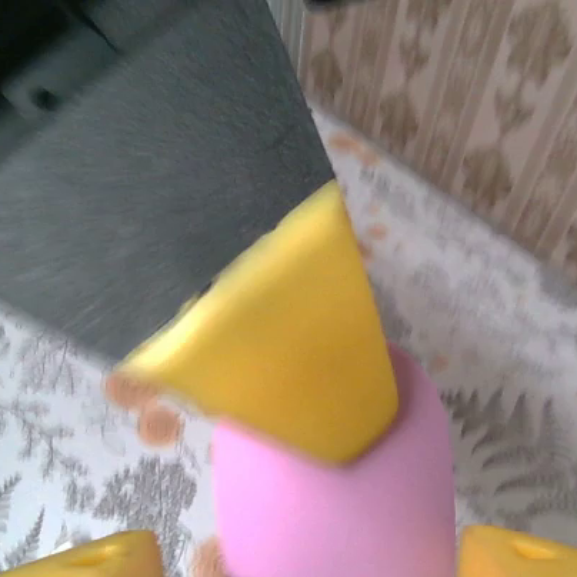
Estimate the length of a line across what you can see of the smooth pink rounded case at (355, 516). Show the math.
True span ≈ 4.1 cm
Endpoints: (227, 571), (452, 475)
Span in the image = √((452 - 227)² + (571 - 475)²) = 245 px
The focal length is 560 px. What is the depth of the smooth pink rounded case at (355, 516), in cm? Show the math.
Depth = focal length · true span / span in the image = 560 · 4.1 / 245 = 9.4 cm
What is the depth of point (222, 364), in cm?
7.0
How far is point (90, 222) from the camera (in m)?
0.069
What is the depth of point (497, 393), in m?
0.418
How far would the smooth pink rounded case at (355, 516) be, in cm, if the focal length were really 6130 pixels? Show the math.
Depth = focal length · true span / span in the image = 6130 · 4.1 / 245 = 102.6 cm
